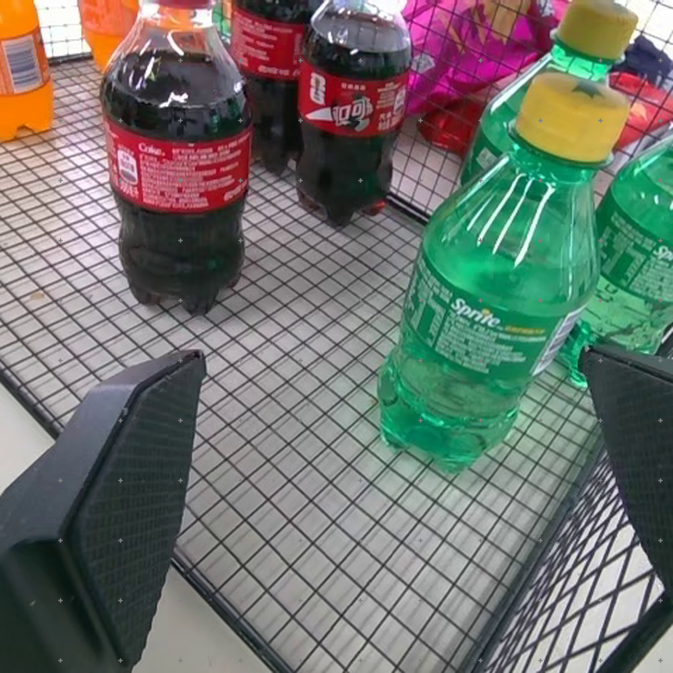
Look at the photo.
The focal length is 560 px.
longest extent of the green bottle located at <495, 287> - 16 cm
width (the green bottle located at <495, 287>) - 6 cm
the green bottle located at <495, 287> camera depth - 18 cm
